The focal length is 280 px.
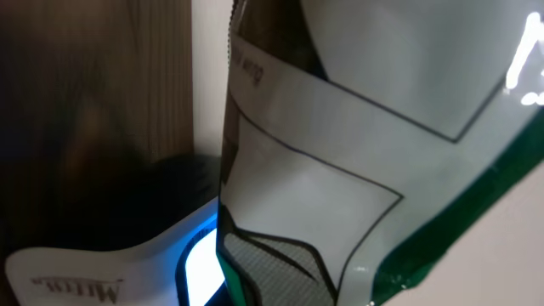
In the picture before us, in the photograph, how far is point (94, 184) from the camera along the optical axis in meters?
0.150

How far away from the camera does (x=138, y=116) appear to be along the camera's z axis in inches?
6.90

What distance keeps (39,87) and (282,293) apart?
0.416ft

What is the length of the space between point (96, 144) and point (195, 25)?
4.86 inches

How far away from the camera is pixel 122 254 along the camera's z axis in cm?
10.1

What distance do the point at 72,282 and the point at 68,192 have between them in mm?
49

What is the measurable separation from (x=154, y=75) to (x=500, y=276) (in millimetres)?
306

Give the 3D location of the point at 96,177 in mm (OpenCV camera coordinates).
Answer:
(-95, 14, 150)

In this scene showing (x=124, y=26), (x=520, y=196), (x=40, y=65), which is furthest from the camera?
(x=520, y=196)

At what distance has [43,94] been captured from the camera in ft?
0.382

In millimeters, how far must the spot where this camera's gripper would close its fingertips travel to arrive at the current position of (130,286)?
57

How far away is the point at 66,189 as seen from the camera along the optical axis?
0.439 ft

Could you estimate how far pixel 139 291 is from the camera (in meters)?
0.108

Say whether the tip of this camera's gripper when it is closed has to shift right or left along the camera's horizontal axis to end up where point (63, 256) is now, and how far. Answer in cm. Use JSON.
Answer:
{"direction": "left", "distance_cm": 7.7}

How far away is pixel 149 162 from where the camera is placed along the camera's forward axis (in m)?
0.193

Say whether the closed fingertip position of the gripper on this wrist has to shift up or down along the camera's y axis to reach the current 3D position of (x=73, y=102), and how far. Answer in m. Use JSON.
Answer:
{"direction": "up", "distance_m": 0.058}

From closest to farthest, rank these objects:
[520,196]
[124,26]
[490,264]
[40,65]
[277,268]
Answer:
1. [277,268]
2. [40,65]
3. [124,26]
4. [520,196]
5. [490,264]

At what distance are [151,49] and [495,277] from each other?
31.2 centimetres

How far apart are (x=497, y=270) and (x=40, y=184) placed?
31.2 cm

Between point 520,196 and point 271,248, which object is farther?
point 520,196

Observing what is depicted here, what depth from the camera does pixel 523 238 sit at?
0.677 ft

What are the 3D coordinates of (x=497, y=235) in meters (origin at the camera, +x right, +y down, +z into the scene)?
(0.176, 0.064, 0.210)

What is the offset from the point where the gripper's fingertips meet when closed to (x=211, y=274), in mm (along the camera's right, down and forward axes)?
(-30, 28, 45)

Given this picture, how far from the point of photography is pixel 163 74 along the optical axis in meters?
0.194

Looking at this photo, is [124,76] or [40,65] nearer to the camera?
[40,65]

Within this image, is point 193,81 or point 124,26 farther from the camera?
point 193,81

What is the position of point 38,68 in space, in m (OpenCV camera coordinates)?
(-0.095, -0.034, 0.113)
